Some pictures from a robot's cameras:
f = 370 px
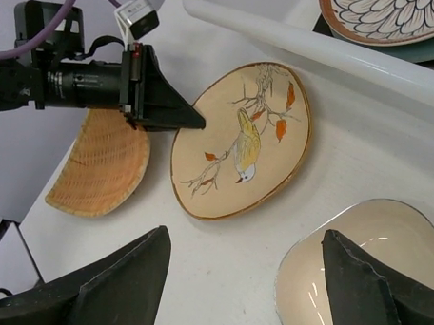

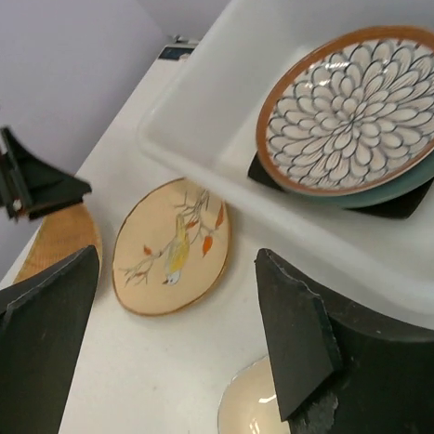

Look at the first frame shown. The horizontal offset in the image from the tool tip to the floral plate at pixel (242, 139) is 0.018 metres left.
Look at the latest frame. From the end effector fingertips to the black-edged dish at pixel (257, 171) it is 0.323 metres.
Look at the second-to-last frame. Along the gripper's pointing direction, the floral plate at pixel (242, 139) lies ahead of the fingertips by 0.254 metres.
